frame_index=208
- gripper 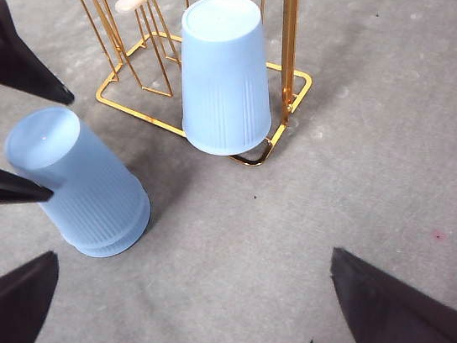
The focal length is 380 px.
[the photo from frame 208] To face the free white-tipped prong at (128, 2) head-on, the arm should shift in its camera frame up.
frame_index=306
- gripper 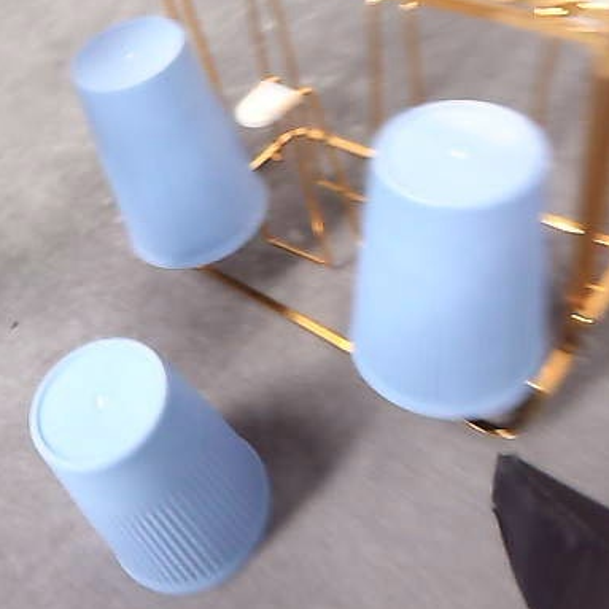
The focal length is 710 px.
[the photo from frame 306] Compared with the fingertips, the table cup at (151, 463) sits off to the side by 3.1 centimetres left.
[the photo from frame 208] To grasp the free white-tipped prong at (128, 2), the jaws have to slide left.
